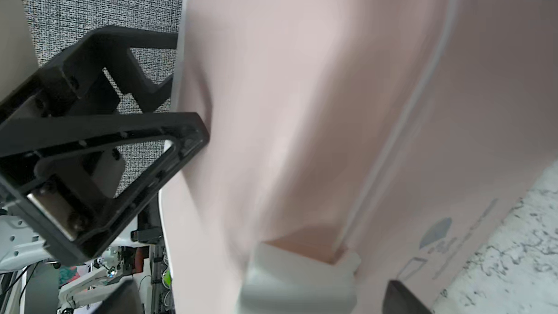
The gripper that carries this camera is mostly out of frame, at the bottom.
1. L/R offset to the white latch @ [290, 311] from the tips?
0.008 m to the right
